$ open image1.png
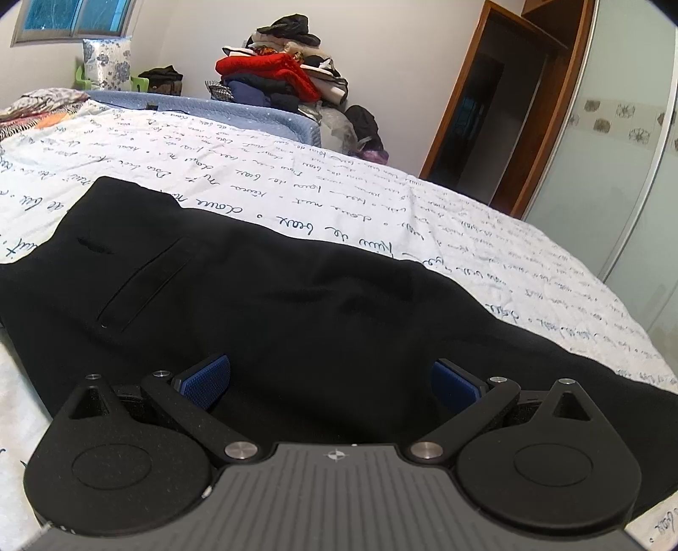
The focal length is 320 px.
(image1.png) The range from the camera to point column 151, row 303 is 158mm.
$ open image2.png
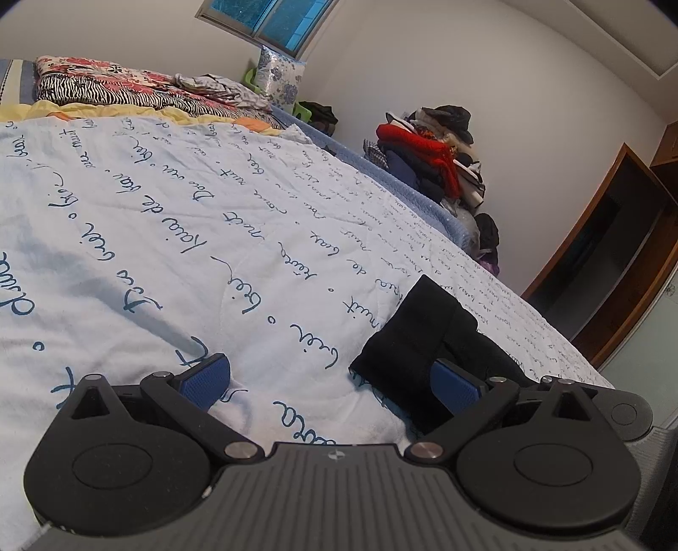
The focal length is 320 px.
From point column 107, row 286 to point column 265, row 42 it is 2666mm.
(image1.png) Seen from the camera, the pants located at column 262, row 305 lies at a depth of 186mm.
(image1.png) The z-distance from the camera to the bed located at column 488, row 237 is 482mm.
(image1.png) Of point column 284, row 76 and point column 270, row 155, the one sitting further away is point column 284, row 76.
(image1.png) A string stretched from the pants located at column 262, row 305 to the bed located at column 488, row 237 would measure 429mm.
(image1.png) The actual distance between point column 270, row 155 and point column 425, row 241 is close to 310mm.
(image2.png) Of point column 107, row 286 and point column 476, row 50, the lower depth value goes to point column 107, row 286.
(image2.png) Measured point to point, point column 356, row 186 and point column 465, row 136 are 1795mm apart.
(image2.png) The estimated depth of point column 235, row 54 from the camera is 1783mm.
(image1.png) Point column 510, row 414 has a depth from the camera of 80mm.
